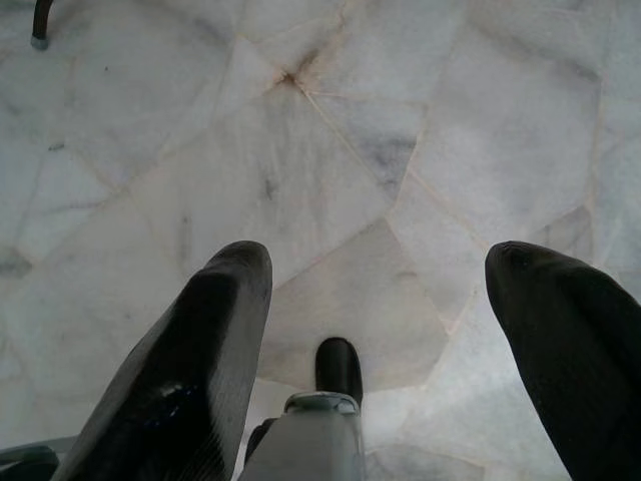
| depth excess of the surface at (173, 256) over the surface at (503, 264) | 59 cm |
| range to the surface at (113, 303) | 68 cm |
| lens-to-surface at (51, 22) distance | 86 cm |
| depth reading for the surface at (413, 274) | 65 cm |
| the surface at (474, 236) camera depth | 65 cm |
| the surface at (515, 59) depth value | 70 cm |
